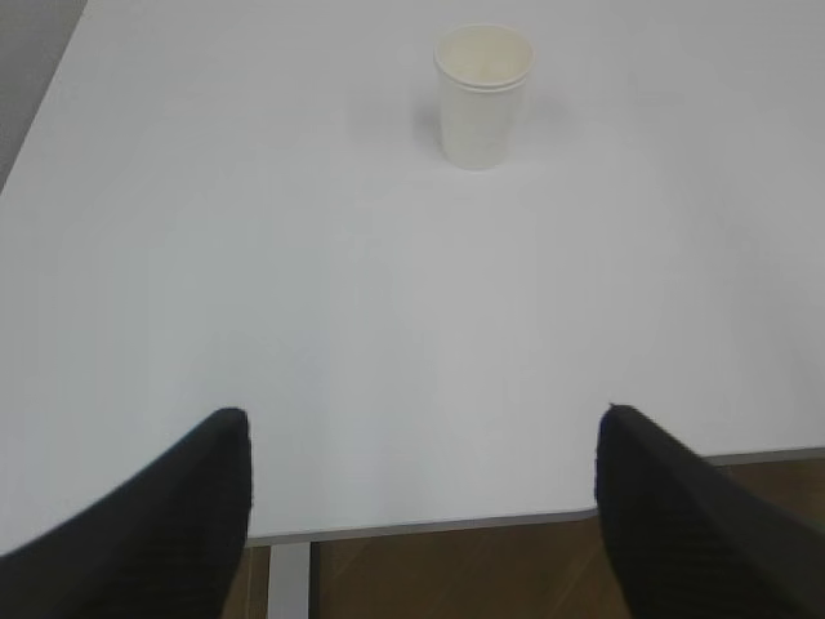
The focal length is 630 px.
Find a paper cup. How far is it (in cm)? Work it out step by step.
Location: (482, 58)
Edges: (440, 96), (522, 96)
Size in the image = 522 − 440 = 82 px
Real size ≈ 5.9 cm
Depth = focal length × real size ÷ size in the image = 630 × 5.9 ÷ 82 = 45.3 cm
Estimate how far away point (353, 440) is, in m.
0.37
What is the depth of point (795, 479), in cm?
109.7
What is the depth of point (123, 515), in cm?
8.2
